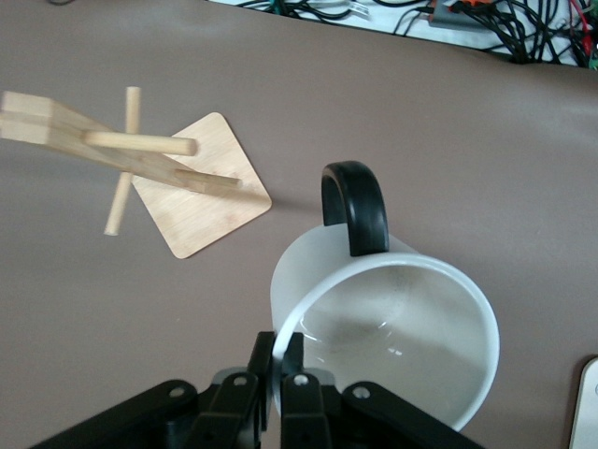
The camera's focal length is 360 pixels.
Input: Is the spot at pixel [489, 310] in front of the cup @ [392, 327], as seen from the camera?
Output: Yes
